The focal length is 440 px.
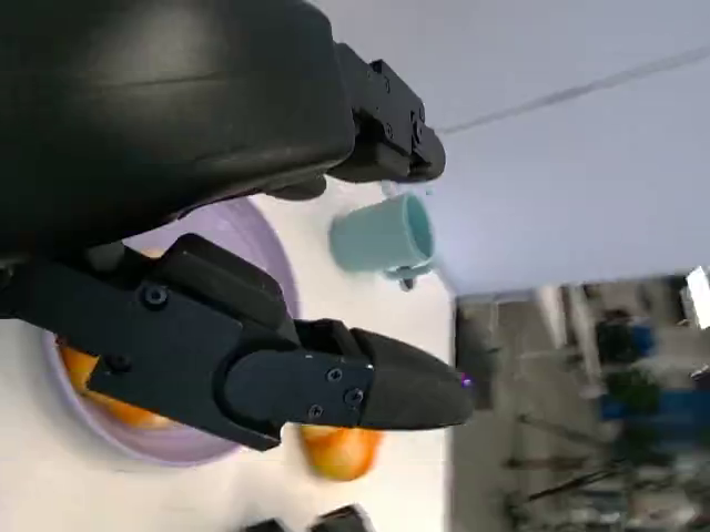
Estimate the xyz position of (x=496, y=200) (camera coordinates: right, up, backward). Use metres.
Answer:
(0.183, 0.092, -0.592)

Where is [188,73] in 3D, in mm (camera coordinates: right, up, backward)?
(-24, 27, -60)

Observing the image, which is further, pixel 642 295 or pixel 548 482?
pixel 642 295

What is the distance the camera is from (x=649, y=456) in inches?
114.25

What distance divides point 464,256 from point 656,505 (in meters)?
3.006

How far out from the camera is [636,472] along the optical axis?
287.1cm

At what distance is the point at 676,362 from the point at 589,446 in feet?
2.900

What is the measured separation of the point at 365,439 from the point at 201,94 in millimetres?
370

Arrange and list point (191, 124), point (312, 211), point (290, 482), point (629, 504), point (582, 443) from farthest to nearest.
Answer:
point (582, 443), point (629, 504), point (312, 211), point (290, 482), point (191, 124)

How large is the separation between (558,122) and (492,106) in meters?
0.074

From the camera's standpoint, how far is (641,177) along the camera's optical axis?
506 millimetres

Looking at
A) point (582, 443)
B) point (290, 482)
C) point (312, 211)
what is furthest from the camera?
point (582, 443)

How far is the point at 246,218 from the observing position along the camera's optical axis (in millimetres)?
349

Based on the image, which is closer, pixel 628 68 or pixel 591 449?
pixel 628 68

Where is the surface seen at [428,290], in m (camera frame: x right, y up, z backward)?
(0.109, -0.037, -0.705)

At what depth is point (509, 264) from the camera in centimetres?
70.5

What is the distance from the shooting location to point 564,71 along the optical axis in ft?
1.394

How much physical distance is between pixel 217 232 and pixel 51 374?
0.147 meters

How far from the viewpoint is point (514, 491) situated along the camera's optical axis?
278.2cm

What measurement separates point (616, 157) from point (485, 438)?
2.413 metres

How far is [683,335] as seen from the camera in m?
3.239

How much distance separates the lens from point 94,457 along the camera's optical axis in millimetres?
242

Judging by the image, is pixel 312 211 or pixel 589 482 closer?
pixel 312 211
